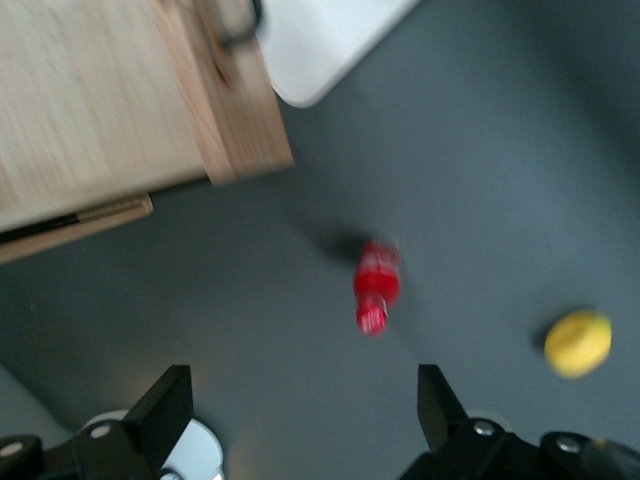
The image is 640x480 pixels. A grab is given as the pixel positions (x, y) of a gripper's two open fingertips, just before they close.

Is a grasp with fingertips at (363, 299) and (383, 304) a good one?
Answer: No

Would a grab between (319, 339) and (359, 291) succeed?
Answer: No

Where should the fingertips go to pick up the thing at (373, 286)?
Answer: [[347, 297], [399, 306]]

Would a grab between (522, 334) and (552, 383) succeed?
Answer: No

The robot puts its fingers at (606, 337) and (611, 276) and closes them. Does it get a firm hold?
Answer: No

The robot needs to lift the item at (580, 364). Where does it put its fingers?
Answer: [[568, 313], [616, 349]]

